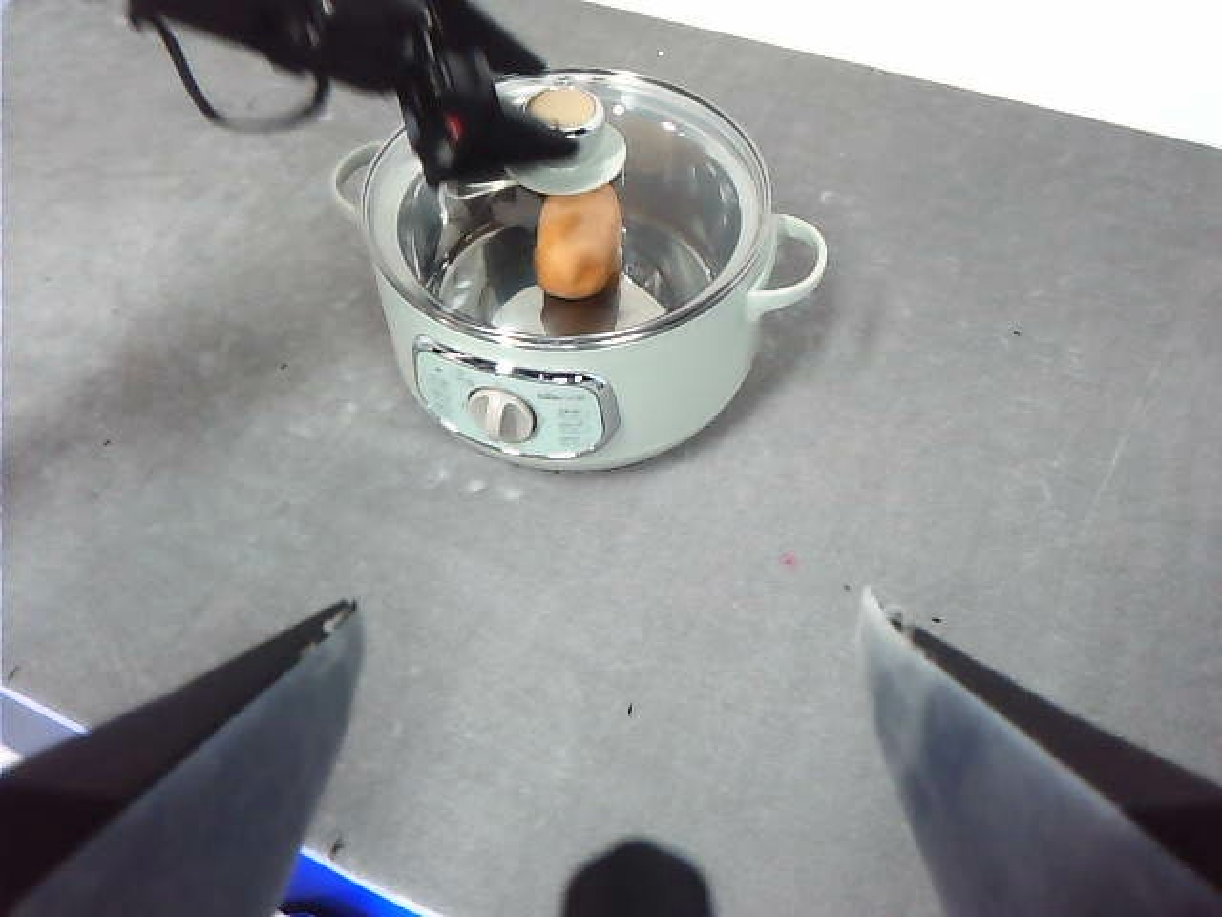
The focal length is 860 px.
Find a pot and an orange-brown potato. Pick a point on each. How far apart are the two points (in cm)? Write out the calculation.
Pot: at (541, 381), depth ~ 45.4 cm
Orange-brown potato: at (579, 224), depth ~ 52.5 cm
Offset in the image plane ~ 10.3 cm
Depth offset = 52.5 - 45.4 = 7.1 cm
Distance = sqrt(offset in the image plane**2 + depth offset**2) = sqrt(10.3**2 + 7.1**2) = 12.5 cm
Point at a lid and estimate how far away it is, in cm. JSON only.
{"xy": [451, 243], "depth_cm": 58.6}
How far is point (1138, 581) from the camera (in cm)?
51.1
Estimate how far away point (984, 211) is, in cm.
69.3
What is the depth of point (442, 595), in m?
0.512
